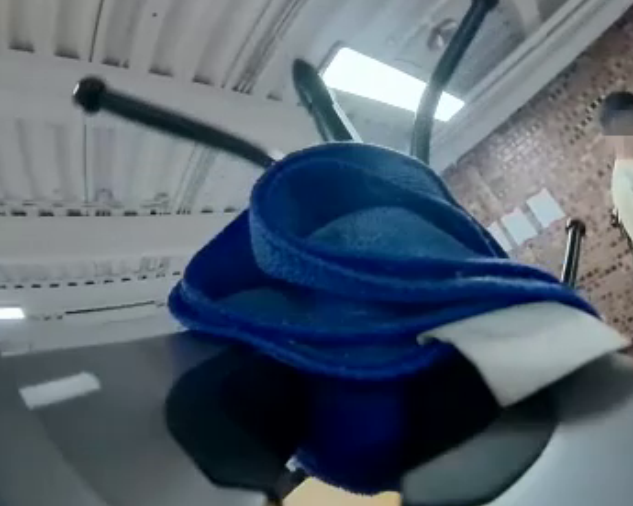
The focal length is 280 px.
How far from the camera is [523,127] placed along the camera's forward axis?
1749 mm

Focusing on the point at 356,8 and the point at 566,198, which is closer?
the point at 356,8

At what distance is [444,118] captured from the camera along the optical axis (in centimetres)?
151.2

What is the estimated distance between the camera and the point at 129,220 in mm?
2323

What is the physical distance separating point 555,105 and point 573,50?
504 millimetres

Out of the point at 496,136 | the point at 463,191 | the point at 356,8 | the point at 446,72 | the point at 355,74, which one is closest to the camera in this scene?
the point at 446,72

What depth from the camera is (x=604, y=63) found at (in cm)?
107.8

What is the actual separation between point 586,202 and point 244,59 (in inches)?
103.62

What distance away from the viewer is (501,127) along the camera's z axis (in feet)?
6.221

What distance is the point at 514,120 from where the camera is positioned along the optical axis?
1793mm

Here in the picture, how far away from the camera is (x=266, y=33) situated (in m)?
1.158

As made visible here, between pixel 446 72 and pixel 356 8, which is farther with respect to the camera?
pixel 356 8

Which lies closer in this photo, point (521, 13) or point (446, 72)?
point (446, 72)

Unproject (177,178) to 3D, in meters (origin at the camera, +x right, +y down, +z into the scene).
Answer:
(-1.133, -0.539, 2.112)

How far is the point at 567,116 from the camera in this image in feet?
4.749

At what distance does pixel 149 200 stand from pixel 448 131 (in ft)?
8.694

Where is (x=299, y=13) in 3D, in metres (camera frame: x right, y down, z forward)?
(-0.136, -1.201, 1.084)

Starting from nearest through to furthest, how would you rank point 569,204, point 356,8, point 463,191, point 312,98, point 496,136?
1. point 312,98
2. point 356,8
3. point 569,204
4. point 496,136
5. point 463,191

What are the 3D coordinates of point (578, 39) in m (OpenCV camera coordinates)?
(2.060, -1.553, 1.126)

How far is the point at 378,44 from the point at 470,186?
1549mm

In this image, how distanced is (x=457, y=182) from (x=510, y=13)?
1579mm

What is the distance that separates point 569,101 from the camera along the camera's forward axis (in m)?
1.397

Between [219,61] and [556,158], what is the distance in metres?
2.531
